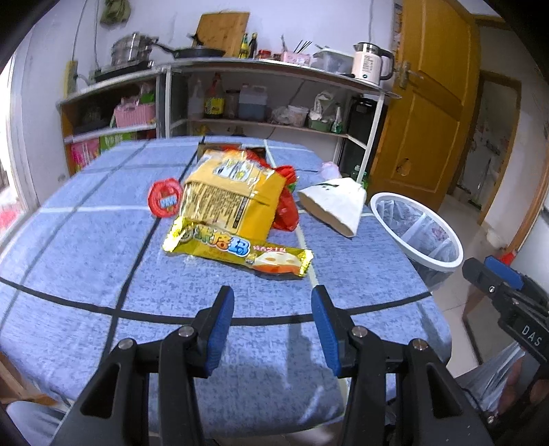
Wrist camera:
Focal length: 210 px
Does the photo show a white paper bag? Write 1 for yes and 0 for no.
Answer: 1
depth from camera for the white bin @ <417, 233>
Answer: 43.6 centimetres
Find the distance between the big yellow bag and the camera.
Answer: 19.8 centimetres
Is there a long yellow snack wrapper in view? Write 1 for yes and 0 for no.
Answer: 1
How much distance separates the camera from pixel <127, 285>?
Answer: 14.7 centimetres
